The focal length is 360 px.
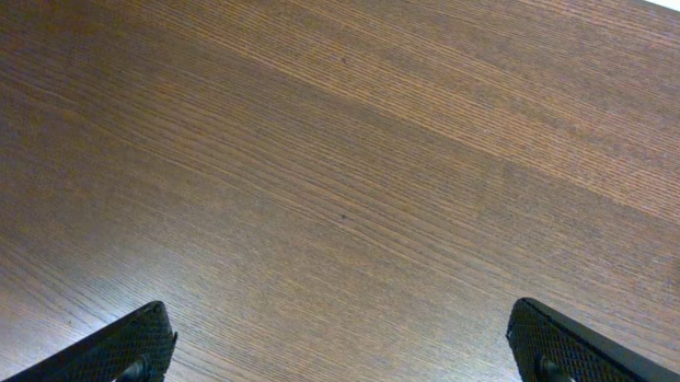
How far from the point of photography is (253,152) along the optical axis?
0.998ft

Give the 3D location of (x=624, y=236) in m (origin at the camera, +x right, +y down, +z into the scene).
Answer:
(0.222, 0.036, 0.271)

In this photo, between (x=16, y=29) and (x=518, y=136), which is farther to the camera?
(x=16, y=29)

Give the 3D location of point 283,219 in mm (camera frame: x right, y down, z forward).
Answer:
(-48, 24, 302)

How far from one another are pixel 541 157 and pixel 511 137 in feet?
0.091

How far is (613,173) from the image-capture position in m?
0.272

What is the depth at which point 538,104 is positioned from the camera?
0.278 metres

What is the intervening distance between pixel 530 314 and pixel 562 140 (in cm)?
24.1

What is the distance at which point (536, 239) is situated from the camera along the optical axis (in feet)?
0.915

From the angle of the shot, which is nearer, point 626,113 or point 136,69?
point 626,113

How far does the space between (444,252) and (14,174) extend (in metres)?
0.393

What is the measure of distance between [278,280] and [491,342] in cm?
18.1

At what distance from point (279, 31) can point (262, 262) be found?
0.645ft

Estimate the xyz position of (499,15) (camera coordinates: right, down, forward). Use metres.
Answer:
(0.128, -0.140, 0.281)

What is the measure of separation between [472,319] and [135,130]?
33.0 cm

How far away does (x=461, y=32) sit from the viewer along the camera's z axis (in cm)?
28.4

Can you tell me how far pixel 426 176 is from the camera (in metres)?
0.288

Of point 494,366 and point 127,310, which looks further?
point 127,310

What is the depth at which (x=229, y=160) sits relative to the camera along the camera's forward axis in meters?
0.307

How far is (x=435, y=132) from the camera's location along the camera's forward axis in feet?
0.942

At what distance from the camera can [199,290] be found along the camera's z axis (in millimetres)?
310
